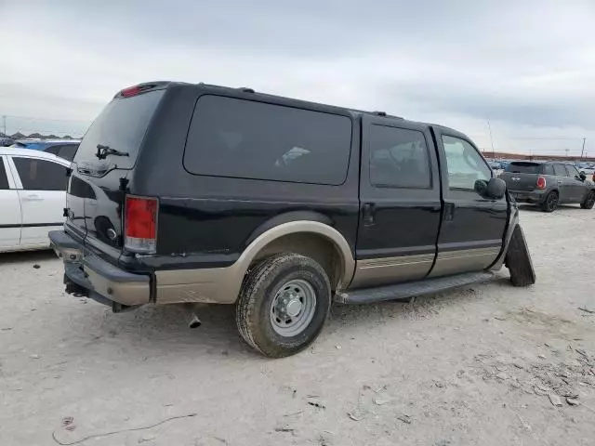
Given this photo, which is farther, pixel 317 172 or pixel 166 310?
pixel 166 310

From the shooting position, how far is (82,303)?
4.84 metres

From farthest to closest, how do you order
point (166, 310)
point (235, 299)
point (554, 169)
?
point (554, 169)
point (166, 310)
point (235, 299)

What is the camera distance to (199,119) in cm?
330

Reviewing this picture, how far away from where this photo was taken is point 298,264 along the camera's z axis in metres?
3.68

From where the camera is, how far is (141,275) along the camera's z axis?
311cm

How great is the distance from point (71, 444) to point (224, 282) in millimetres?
1305

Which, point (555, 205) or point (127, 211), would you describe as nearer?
point (127, 211)

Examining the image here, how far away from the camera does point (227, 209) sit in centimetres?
331

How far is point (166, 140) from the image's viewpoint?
3.16 meters

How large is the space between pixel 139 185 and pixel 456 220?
3.18 m

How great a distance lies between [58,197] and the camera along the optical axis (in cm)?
657

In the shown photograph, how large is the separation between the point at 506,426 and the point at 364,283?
1.67 metres

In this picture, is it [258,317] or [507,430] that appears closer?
[507,430]

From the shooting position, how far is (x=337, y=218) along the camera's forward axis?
389 centimetres

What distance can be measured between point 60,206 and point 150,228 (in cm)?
418

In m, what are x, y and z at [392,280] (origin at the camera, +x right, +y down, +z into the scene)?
(0.89, 0.53, 4.50)

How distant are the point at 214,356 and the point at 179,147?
1646mm

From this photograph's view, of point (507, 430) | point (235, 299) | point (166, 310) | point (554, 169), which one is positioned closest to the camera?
point (507, 430)

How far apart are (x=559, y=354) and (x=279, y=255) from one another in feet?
8.18

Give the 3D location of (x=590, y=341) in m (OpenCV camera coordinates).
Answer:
(2.64, 1.07, 4.37)

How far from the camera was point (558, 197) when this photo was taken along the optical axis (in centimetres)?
1569

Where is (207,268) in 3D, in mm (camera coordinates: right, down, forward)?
(-610, 307, 3299)
